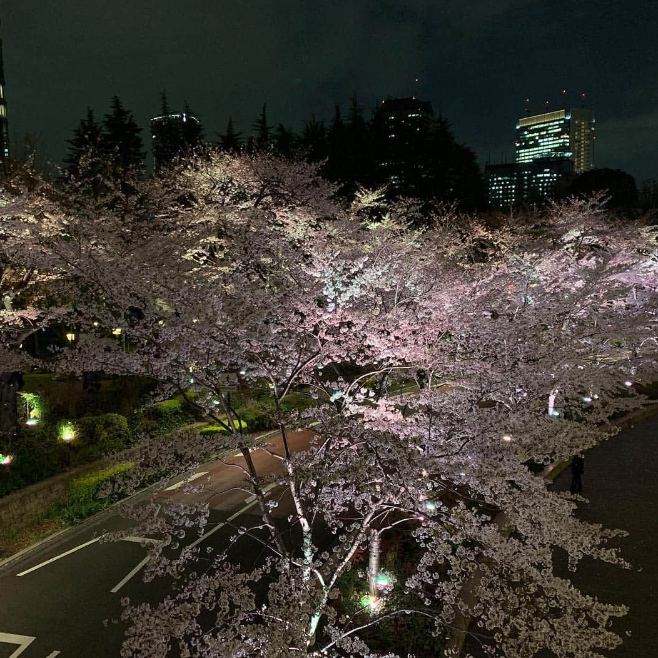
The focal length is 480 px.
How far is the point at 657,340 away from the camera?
16.1 m

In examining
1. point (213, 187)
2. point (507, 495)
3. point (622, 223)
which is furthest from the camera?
point (622, 223)

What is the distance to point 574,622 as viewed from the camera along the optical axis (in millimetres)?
4691

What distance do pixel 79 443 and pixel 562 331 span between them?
1298cm

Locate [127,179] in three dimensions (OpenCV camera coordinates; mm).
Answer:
(-8332, -6166, 19921)

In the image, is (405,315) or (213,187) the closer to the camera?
(405,315)

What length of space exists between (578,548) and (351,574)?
4.45m

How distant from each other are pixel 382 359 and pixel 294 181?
13.0 meters

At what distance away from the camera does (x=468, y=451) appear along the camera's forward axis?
6.51m

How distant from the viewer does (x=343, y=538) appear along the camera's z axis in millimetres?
6060

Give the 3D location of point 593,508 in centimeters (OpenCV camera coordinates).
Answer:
(654, 445, 1182)

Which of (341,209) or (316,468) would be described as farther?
(341,209)

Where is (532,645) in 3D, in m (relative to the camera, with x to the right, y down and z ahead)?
(1.94, 3.01, 4.55)

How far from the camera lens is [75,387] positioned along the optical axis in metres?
17.6

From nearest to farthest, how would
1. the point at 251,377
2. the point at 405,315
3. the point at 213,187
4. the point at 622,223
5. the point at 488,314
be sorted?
the point at 251,377
the point at 405,315
the point at 488,314
the point at 213,187
the point at 622,223

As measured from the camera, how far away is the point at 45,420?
46.8ft

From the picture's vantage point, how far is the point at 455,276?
510 inches

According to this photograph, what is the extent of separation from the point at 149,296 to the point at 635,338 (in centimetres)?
1163

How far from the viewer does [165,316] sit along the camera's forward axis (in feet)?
20.8

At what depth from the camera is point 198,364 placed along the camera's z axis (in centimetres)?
609

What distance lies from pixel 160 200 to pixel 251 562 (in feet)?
44.7

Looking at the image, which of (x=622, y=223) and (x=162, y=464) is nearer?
(x=162, y=464)

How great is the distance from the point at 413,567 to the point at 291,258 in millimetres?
6520
